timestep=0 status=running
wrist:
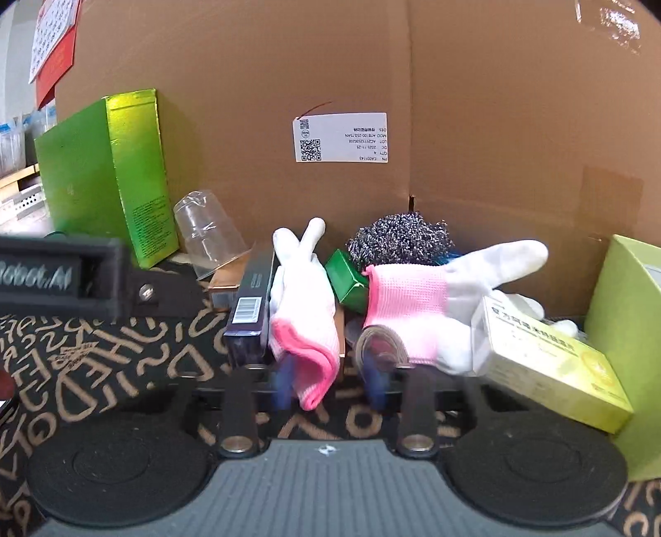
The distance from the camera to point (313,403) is 16 cm.
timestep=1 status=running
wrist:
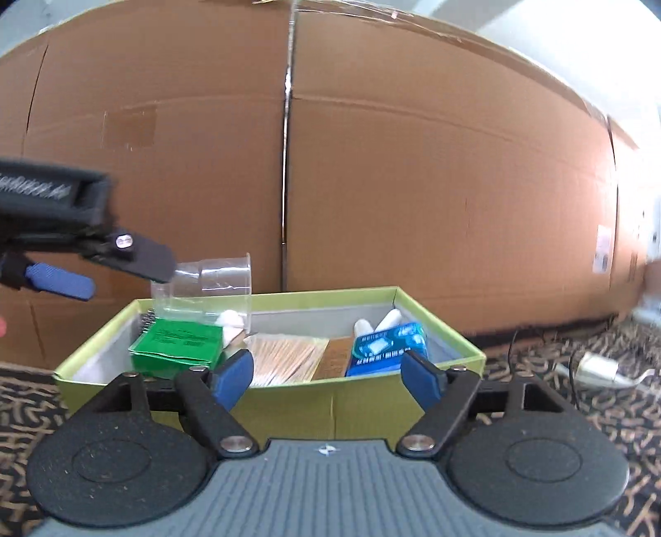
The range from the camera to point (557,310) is 45 cm.
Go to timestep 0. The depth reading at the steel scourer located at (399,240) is 21 cm.
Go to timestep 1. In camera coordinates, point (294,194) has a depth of 33 cm.
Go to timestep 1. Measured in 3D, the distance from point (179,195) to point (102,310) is 18 cm.
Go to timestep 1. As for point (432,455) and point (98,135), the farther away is point (98,135).
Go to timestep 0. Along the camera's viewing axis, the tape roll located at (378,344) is 15 cm out.
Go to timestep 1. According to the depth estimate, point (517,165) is 37 cm from the camera.
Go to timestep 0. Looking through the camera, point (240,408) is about 7 cm away.
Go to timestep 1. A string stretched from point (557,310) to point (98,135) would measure 76 cm.
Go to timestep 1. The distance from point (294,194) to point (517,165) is 33 cm.
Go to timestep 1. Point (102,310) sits 31 cm from the camera.
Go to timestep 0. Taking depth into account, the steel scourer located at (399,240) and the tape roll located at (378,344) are 9 cm apart.
